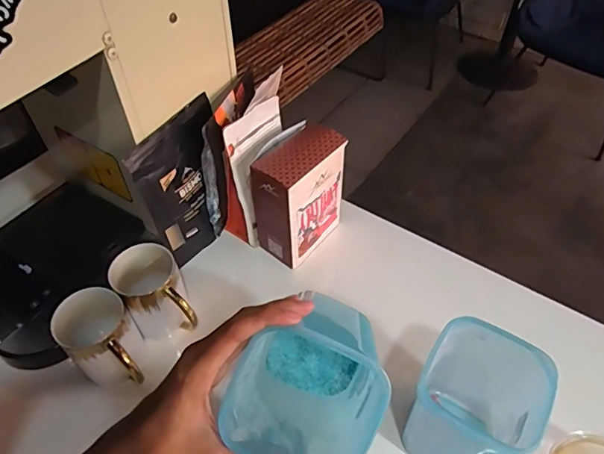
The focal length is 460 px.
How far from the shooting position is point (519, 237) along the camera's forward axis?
5.547 ft

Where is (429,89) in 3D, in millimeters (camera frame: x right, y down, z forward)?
(622, -669, 2266)

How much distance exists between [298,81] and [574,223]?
1.156 meters

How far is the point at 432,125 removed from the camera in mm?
2026

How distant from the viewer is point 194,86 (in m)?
0.520

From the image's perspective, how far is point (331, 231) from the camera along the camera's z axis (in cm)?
64.5

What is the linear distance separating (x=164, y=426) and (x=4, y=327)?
33.9 centimetres

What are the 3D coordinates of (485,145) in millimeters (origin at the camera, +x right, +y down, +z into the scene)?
(768, -338, 1935)

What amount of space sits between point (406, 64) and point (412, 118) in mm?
264

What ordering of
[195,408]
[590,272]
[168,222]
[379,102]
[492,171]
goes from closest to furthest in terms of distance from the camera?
[195,408]
[168,222]
[590,272]
[492,171]
[379,102]

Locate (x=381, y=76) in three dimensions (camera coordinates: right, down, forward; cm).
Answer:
(38.4, -72.6, 223.9)

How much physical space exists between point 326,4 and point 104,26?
182.9cm

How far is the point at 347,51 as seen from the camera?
6.203 ft

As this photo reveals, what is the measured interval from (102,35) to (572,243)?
1.735m

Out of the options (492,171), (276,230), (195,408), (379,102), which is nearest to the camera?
(195,408)

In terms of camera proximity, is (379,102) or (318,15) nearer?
(318,15)

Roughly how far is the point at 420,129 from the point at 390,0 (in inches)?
26.31

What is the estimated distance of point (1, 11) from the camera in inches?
12.67

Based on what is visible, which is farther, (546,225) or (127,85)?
(546,225)

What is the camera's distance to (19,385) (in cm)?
51.7

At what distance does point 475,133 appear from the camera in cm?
197.3

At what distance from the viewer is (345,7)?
79.48 inches

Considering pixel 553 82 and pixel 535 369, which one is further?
pixel 553 82
